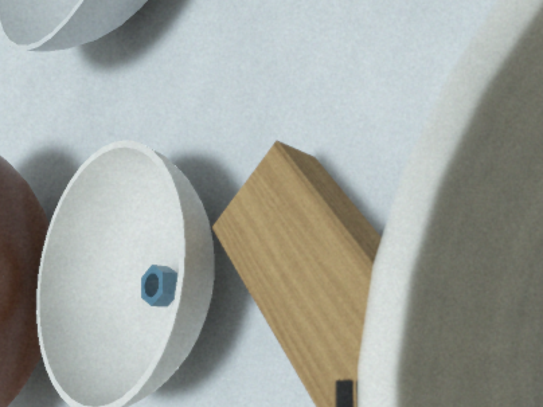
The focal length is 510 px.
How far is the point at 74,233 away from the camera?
258mm

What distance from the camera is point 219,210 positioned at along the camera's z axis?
0.225 metres

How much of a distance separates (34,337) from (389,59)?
0.219 m

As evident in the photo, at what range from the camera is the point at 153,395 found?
23.1cm

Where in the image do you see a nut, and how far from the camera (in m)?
(164,285), 0.222 m

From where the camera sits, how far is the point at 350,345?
0.137m

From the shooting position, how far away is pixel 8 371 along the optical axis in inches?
10.03

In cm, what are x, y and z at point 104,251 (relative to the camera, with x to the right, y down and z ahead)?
(-8.2, 2.4, 26.1)

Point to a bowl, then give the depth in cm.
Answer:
(106, 270), 26.0 cm

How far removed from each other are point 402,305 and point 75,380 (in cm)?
22.5

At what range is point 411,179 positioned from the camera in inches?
1.41

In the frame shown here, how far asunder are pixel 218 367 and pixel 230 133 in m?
0.100

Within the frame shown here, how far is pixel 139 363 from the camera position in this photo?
0.228 metres

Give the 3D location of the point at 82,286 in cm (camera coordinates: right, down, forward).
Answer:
(-9.2, 4.1, 25.8)

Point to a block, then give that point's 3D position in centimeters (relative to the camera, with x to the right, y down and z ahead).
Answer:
[305,267], at (1.1, 2.0, 15.4)

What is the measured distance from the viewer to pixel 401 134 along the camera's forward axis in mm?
168
